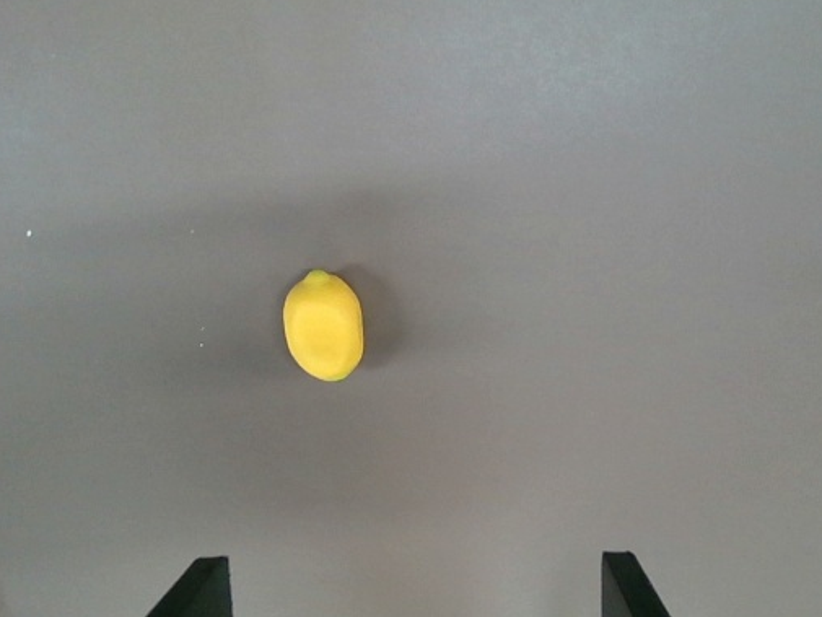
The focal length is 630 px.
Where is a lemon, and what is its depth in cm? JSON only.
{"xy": [321, 305], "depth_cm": 48.1}
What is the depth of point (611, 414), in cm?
57.2
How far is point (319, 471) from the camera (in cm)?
58.6
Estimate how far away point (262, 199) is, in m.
0.504
